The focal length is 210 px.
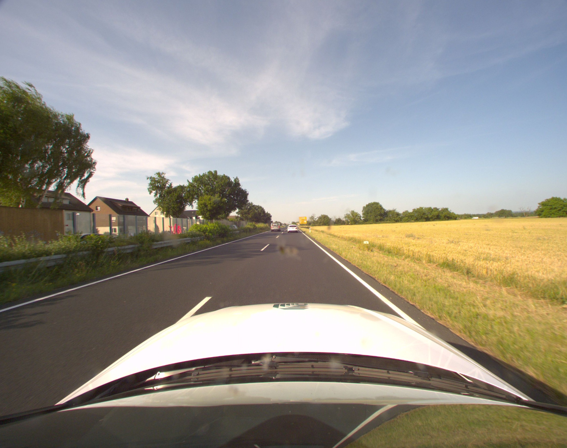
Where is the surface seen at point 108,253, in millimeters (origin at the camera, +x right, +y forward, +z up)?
(-6674, 7928, -1146)

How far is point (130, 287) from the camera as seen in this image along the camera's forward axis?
5338 millimetres

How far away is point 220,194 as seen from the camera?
70115 mm

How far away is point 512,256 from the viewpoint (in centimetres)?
1002

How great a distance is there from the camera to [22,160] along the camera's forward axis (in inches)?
680

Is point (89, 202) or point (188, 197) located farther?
point (89, 202)

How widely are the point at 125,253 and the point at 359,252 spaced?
1072 centimetres

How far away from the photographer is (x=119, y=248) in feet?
28.0

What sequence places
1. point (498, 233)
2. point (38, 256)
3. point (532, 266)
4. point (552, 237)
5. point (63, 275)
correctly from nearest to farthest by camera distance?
point (38, 256), point (63, 275), point (532, 266), point (552, 237), point (498, 233)

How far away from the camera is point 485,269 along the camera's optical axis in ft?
27.3

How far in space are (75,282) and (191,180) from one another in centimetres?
7021

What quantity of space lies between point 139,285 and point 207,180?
2630 inches

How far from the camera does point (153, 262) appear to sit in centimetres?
919

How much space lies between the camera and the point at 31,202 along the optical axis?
20584 millimetres

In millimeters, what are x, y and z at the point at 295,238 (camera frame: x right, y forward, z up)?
(838, 22586, -1659)

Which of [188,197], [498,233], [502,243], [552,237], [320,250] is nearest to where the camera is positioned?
[320,250]

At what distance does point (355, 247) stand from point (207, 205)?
55.2 m

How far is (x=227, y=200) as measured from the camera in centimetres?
7429

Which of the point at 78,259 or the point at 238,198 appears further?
the point at 238,198

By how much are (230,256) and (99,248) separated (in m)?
4.92

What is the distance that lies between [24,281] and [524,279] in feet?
46.2

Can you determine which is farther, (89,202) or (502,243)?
(89,202)

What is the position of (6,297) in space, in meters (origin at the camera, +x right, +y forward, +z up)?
(-5.99, 4.51, -1.57)
